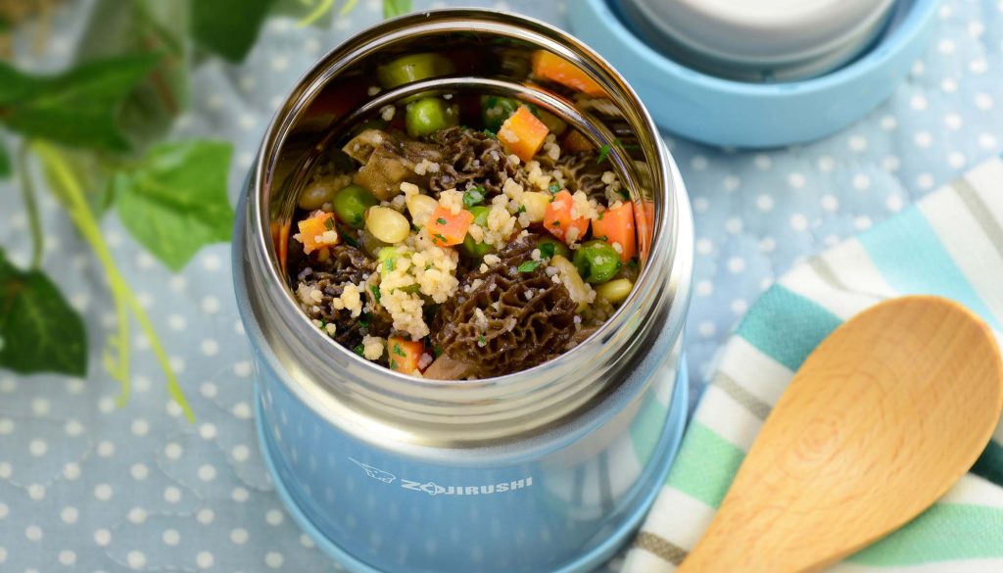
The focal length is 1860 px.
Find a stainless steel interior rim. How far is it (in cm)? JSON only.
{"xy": [483, 390], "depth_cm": 35.1}
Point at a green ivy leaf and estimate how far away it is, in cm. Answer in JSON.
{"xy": [176, 199], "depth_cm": 40.9}
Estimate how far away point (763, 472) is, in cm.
42.4
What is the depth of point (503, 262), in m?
0.38
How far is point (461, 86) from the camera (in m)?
0.41
